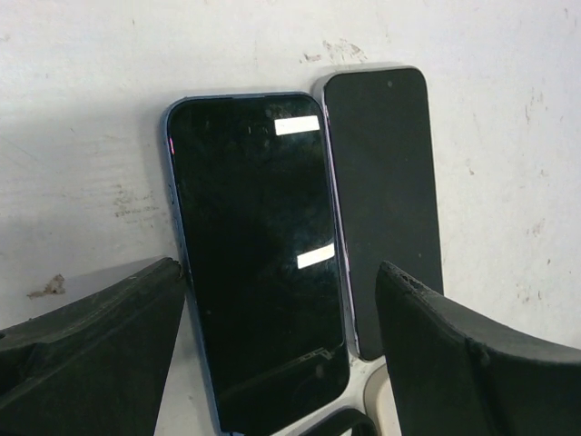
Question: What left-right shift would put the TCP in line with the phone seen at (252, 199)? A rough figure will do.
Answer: 10 millimeters to the left

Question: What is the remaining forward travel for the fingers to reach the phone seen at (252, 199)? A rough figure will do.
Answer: approximately 27 millimeters

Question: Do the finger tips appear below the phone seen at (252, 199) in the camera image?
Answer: yes

